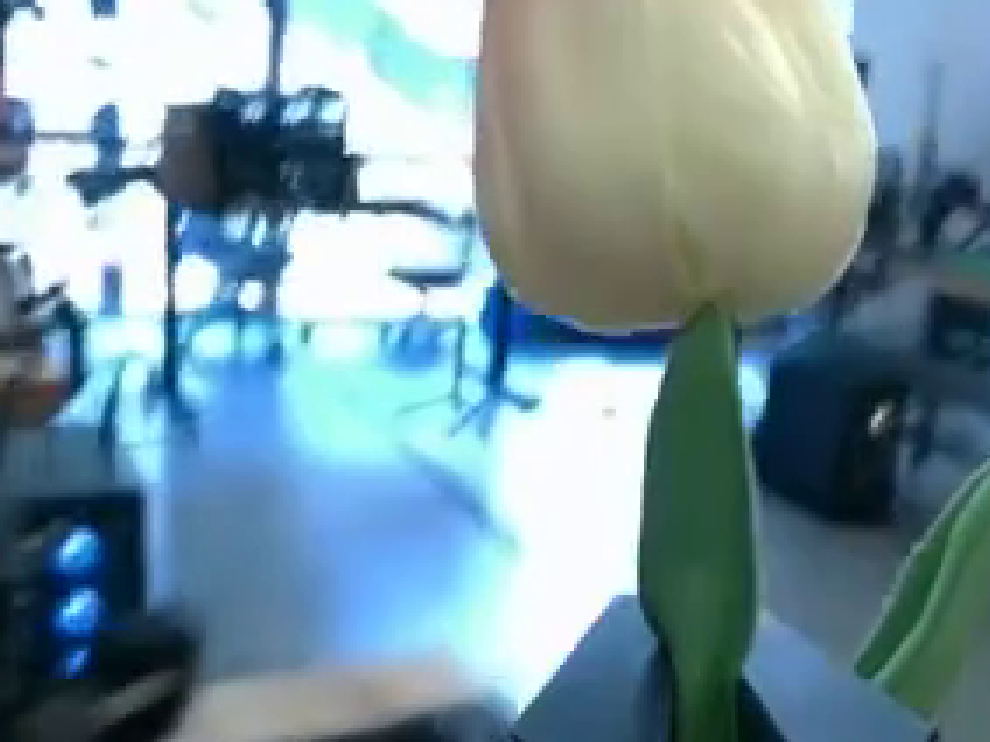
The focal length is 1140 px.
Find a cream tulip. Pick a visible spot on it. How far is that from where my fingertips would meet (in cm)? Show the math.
Where the fingertips would meet: at (704, 650), depth ~ 10.9 cm
Cream tulip: at (676, 124), depth ~ 8.8 cm
Forward = object depth - fingertip depth = 8.8 - 10.9 = -2.1 cm
Right of the fingertips ~ -0.4 cm
Down from the fingertips ~ -4.4 cm
Distance = sqrt(forward**2 + right**2 + down**2) = sqrt((-2.1)**2 + (-0.4)**2 + (-4.4)**2) = 4.9 cm
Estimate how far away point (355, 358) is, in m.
5.113
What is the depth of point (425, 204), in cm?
487.6
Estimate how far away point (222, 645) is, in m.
2.547
